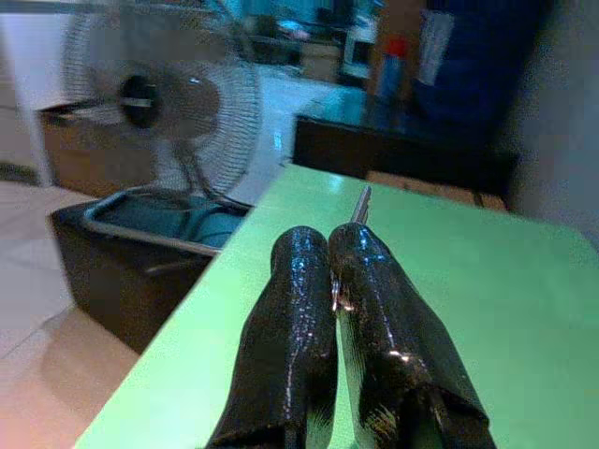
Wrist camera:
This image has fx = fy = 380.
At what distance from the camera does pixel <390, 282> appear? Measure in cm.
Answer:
It's roughly 7.0 cm from the lens.
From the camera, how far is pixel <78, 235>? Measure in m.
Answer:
I'd estimate 0.826 m.
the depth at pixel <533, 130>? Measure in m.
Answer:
Maybe 0.822 m.
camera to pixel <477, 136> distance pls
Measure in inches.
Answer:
It's about 34.7 in away.
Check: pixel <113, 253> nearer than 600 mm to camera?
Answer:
No
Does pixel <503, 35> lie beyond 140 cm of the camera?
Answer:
No
